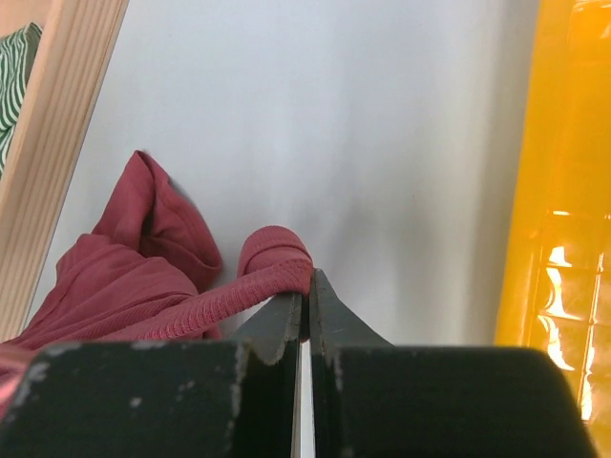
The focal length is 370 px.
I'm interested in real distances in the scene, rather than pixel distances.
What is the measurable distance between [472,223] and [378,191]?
6.0 cm

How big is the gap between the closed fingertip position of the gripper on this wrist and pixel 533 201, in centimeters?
10.1

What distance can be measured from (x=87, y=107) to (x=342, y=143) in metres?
0.27

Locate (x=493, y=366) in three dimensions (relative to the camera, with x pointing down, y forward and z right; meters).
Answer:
(0.012, 0.033, 0.016)

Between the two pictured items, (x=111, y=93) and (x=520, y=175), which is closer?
(x=520, y=175)

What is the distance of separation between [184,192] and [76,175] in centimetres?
14.5

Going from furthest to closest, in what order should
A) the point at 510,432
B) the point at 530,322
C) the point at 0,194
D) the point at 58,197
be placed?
1. the point at 58,197
2. the point at 0,194
3. the point at 530,322
4. the point at 510,432

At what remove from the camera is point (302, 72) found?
266 millimetres

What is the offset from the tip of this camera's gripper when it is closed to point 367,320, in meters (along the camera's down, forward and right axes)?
(0.041, 0.095, 0.039)

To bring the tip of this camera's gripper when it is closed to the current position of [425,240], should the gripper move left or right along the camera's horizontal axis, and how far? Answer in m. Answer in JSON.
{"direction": "right", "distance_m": 0.072}

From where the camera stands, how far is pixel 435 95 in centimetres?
22.8

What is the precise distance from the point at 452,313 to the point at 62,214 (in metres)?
0.38

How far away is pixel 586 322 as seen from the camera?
0.19m

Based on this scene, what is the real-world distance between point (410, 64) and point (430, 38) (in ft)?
0.06

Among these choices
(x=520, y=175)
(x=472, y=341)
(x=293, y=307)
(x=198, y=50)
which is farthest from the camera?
(x=198, y=50)

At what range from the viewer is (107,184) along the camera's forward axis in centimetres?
35.1

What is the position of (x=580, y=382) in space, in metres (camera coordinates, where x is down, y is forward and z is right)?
(0.077, 0.188, 0.138)

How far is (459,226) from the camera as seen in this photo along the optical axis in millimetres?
222

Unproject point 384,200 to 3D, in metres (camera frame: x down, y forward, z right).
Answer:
(-0.020, 0.241, 0.048)

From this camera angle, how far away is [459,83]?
0.22 metres

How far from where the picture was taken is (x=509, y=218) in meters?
0.21

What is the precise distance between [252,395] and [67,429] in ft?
0.06

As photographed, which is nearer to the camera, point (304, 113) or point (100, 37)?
point (304, 113)

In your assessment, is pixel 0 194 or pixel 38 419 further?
pixel 0 194

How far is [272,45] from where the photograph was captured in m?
0.28

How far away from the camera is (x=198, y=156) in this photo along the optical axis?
30.5 cm

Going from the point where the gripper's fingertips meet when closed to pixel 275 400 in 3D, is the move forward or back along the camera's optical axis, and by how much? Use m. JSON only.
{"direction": "back", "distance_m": 0.098}
